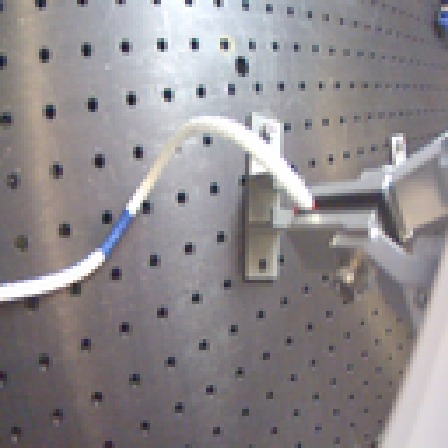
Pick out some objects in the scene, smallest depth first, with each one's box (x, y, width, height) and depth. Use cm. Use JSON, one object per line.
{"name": "white cable", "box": [0, 116, 315, 185], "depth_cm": 13.1}
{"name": "grey metal bracket", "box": [245, 112, 39, 168], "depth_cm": 25.2}

